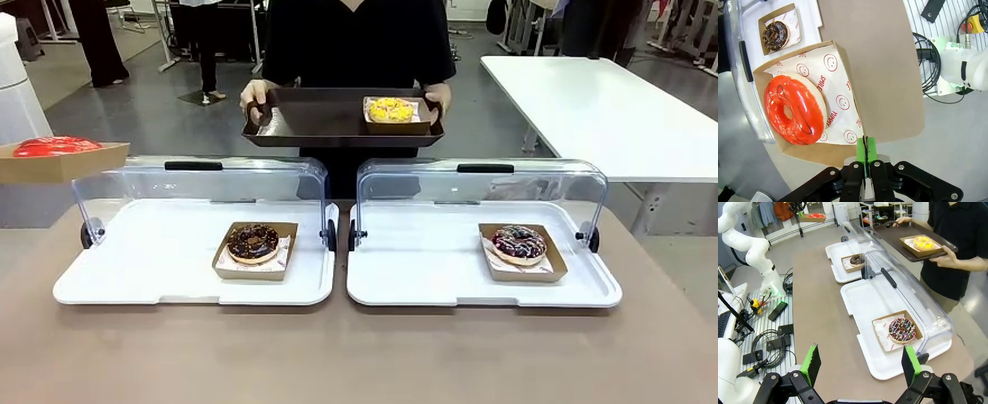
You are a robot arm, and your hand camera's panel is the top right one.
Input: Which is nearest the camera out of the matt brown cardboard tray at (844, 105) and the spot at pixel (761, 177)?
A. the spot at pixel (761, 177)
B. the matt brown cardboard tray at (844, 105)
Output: B
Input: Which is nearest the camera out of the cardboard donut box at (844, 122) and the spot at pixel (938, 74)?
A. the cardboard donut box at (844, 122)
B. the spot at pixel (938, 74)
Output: A
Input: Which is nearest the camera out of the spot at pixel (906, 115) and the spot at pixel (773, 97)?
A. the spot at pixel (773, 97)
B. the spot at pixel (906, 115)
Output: A
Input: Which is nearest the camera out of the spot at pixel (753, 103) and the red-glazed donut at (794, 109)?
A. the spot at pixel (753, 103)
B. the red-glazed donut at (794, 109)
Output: B
